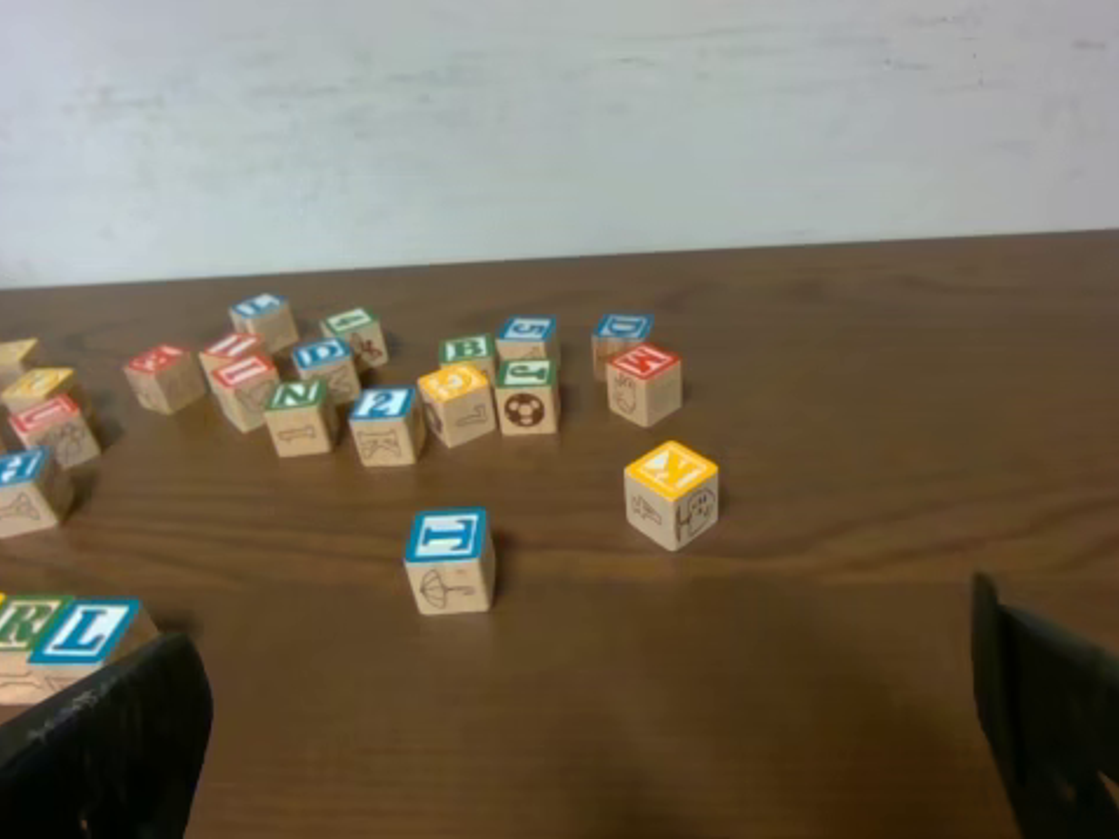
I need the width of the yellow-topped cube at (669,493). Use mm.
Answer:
41
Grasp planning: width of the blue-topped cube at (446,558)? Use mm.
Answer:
35
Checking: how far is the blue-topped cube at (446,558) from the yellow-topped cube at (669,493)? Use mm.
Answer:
94
